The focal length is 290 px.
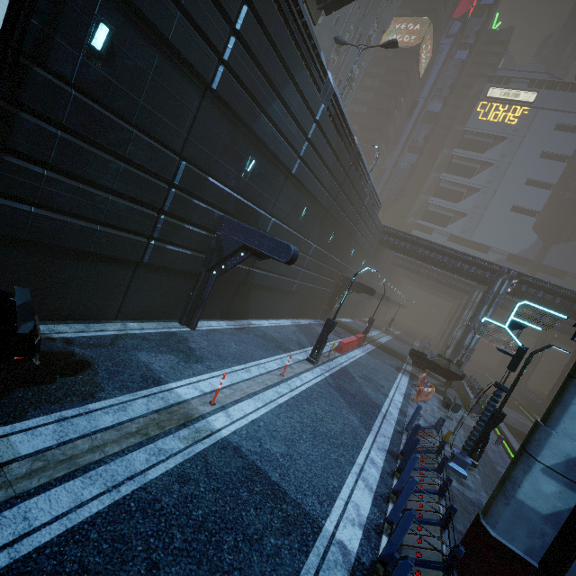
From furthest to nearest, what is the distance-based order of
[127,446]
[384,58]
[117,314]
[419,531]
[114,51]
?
[384,58] → [117,314] → [114,51] → [419,531] → [127,446]

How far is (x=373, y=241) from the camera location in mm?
32469

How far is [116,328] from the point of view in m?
9.59

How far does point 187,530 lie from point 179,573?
60cm

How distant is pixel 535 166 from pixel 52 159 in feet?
268

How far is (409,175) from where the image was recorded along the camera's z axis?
67.4m

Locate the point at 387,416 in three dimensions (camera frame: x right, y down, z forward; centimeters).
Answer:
(435, 560, 1259)

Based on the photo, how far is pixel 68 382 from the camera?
6.41 m

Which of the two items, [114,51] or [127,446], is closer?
[127,446]

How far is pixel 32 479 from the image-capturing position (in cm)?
429

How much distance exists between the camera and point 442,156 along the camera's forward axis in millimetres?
71125

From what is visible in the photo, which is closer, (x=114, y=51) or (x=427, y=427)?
(x=114, y=51)

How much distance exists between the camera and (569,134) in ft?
192

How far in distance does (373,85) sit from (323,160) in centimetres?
5798

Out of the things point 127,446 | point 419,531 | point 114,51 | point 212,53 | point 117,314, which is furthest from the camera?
point 117,314

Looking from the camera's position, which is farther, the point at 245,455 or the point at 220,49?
the point at 220,49

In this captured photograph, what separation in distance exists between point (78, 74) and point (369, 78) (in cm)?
6996

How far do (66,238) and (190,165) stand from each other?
433 cm

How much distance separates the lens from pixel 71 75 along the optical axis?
6422 millimetres

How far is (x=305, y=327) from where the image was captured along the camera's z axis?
22312 mm

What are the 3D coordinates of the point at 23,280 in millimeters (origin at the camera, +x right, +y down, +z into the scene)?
(-6732, -195, 7340)

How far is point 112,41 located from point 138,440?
8.93 meters

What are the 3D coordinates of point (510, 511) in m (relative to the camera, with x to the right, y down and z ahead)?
(4.44, 4.46, 5.74)
